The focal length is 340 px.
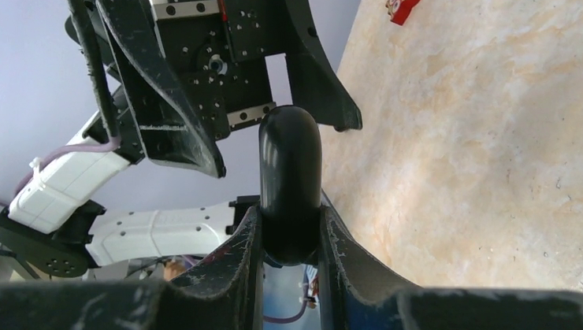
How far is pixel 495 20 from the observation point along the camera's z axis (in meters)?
0.30

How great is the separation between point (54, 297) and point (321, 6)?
738 mm

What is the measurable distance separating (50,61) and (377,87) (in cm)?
59.8

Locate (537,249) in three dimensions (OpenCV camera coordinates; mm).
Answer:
(164, 56, 217)

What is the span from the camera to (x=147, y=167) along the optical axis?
29.18 inches

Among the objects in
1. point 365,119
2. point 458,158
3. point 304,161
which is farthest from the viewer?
point 365,119

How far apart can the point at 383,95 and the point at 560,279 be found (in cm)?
32.5

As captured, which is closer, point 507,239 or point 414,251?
point 507,239

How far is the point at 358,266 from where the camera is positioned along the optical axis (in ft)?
0.27

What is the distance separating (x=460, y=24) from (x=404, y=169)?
164mm

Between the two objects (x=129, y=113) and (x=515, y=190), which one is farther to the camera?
(x=129, y=113)

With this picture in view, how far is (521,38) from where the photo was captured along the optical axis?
0.27 m

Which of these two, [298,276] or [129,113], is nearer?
[129,113]

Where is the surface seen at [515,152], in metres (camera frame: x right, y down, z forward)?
(0.170, -0.010, 0.250)

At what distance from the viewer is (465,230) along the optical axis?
28.0 centimetres

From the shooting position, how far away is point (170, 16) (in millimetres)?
221

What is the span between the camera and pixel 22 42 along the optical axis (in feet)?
2.06

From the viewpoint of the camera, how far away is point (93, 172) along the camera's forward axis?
37.3 centimetres

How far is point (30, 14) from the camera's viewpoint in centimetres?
61.5

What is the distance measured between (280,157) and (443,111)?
0.912ft

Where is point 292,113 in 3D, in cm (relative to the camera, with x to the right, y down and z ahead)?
(0.1, -1.9, 12.8)

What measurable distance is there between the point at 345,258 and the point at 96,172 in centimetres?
36.2

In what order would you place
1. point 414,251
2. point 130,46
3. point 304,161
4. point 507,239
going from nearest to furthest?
point 304,161, point 130,46, point 507,239, point 414,251
